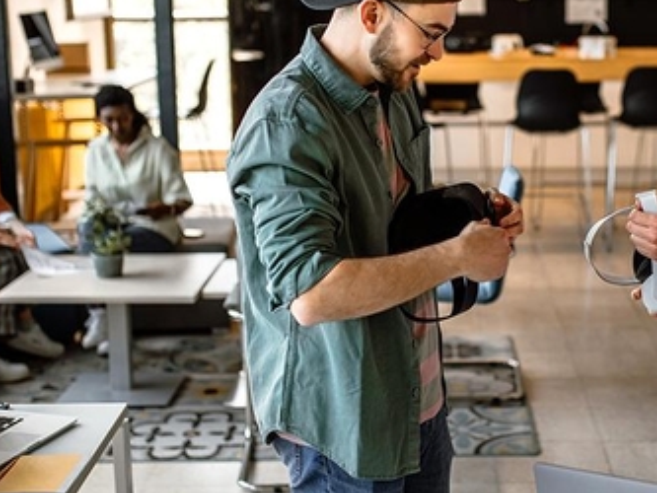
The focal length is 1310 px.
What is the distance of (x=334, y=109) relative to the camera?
2.30 m

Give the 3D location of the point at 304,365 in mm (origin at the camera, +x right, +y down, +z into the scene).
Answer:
(-41, 210, 2317)

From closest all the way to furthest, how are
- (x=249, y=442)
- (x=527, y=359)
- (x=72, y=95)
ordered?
(x=249, y=442) → (x=527, y=359) → (x=72, y=95)

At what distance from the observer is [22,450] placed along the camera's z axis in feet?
9.36

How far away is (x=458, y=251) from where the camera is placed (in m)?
2.23

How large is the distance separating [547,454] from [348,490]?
2.67 m

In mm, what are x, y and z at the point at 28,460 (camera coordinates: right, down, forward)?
(-635, 454, 2818)

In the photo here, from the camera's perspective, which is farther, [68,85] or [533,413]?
[68,85]

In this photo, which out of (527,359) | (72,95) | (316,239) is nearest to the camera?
(316,239)

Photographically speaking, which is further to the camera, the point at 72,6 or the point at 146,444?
the point at 72,6

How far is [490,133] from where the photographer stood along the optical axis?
36.2ft

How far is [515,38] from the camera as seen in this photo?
35.9 feet

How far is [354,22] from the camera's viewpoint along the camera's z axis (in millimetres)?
2312

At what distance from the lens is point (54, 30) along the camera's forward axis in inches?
436

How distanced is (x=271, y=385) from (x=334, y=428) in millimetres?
140

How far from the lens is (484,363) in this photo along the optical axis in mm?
5957

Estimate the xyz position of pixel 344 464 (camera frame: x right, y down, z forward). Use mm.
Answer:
(28, 385, 2310)

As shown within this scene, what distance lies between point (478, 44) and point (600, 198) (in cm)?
164

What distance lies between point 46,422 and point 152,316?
363 cm

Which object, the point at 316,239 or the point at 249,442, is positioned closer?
the point at 316,239

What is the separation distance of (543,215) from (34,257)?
486cm

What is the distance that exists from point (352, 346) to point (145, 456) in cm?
287

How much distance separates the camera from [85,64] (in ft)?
36.4
